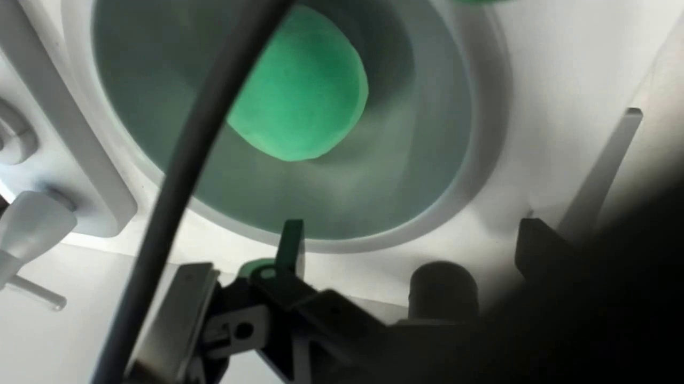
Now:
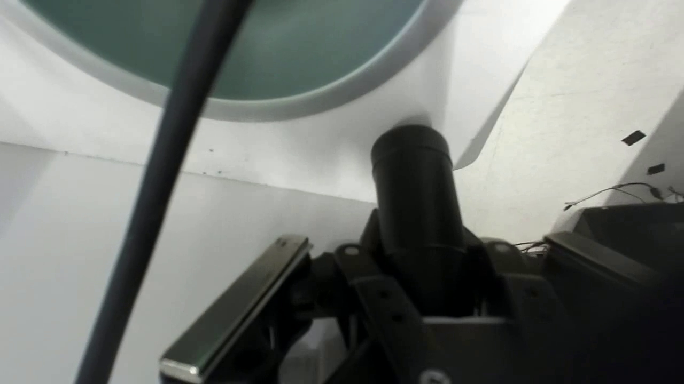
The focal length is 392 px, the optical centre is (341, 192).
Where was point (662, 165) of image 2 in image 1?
out of view
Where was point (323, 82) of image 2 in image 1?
[383, 229]
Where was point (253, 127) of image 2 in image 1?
[334, 257]
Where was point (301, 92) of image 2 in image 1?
[367, 236]
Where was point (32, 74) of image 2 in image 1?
[186, 225]
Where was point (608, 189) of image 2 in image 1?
out of view
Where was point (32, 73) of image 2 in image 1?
[186, 225]
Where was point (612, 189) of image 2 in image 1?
out of view
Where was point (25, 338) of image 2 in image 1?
out of view
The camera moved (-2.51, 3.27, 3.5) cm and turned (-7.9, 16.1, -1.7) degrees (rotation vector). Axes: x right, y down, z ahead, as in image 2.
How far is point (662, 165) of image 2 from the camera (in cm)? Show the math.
Same point in image 1: out of view, so can't triangulate
Estimated depth ~ 146.0 cm
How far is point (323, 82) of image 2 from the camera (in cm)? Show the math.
Same point in image 1: (383, 229)
Lens distortion: small
Corrected for the turn = (383, 229) rotated by (7.9, -16.1, 1.7) degrees = (272, 174)
Disparity in y = 174 - 82 = 92 px
Pixels from centre = 174 - 192 = -18 px
Depth = (focal length * move down - pixels from centre * move ahead) / disparity = (392 * 3.27 - (-18) * 3.5) / 92 = (1281.84 - (-63)) / 92 = 1344.84 / 92 = 14.6 cm
